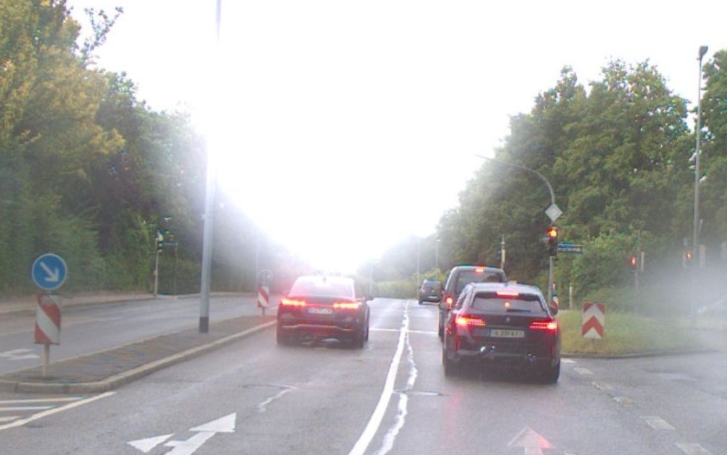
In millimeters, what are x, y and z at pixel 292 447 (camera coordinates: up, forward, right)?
(-1961, 13270, -651)

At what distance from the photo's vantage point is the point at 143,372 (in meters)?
20.8

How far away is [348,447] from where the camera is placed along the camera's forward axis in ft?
43.2

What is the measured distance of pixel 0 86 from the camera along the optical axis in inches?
1898

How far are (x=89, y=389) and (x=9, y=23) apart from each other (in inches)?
1313

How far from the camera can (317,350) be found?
29.1 meters

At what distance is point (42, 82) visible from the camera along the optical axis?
1966 inches

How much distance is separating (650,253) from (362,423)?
5907 cm

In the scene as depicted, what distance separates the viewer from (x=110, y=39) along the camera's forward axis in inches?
2078

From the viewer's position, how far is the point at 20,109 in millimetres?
48431

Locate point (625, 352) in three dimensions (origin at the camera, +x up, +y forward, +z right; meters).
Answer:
(-2.63, 30.39, 5.73)

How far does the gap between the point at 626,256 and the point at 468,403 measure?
2203 inches

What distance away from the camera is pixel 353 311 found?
1165 inches

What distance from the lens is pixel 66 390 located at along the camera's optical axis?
58.9 feet

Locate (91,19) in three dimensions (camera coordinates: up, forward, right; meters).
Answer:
(7.14, 52.91, -9.72)
